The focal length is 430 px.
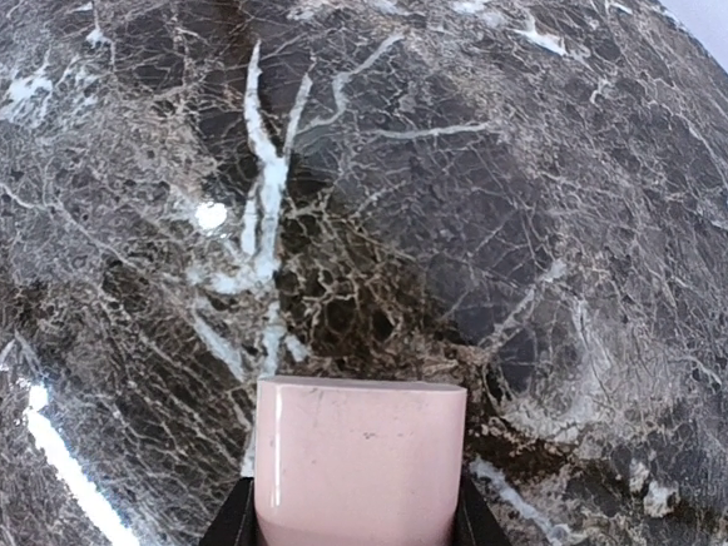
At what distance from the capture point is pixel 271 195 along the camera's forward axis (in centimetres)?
11.3

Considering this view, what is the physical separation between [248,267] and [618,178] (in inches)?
4.55

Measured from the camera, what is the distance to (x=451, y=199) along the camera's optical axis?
115 mm

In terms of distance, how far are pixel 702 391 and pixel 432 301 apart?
99 mm

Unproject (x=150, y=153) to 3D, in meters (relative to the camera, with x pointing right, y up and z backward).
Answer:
(-0.063, 0.036, -0.114)

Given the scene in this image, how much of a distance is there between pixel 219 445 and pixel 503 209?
0.099 meters

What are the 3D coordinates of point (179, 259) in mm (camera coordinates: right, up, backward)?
(-50, 4, -108)

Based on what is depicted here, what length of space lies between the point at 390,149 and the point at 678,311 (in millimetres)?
104

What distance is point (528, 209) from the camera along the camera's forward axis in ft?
0.379

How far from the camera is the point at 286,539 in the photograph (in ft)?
0.229

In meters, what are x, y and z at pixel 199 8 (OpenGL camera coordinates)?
(-0.058, 0.095, -0.126)

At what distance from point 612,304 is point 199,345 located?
0.379ft

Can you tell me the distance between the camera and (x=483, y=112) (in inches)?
4.76

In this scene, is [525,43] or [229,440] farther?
[525,43]

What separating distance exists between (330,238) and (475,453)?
0.068m

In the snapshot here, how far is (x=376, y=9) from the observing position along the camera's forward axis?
0.127m

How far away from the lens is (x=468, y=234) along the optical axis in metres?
0.113

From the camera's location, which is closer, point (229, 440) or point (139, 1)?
point (229, 440)

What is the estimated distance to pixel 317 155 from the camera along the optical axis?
116mm

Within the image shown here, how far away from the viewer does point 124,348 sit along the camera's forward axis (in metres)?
0.103
